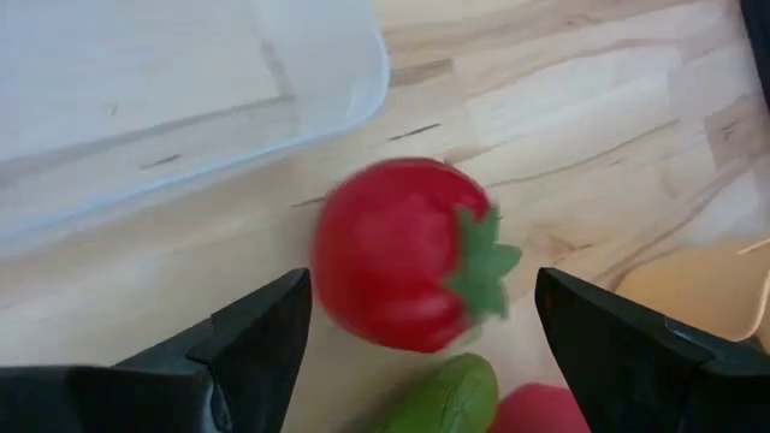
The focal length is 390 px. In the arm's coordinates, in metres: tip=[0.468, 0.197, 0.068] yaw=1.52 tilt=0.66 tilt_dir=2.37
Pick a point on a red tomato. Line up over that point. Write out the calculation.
Red tomato: pixel (403, 251)
Going straight down, the gripper lands at: (416, 288)
Error right in the image ≈ -0.004 m
Error up in the image ≈ 0.010 m
Image right, in the arm's axes = (cos(yaw), sin(yaw)) = (cos(1.52), sin(1.52)) = (0.051, 0.999)
Image up, in the arm's axes = (-sin(yaw), cos(yaw)) = (-0.999, 0.051)
Move = error right × image right + error up × image up = -0.004 × (0.051, 0.999) + 0.010 × (-0.999, 0.051) = (-0.010, -0.003) m
Target = tip + move = (0.468, 0.197) + (-0.010, -0.003) = (0.458, 0.194) m
Distance to move = √((-0.010)² + (-0.003)²) = 0.010 m
Lined up to begin with (within 0.02 m)? 0.010 < 0.02, so yes
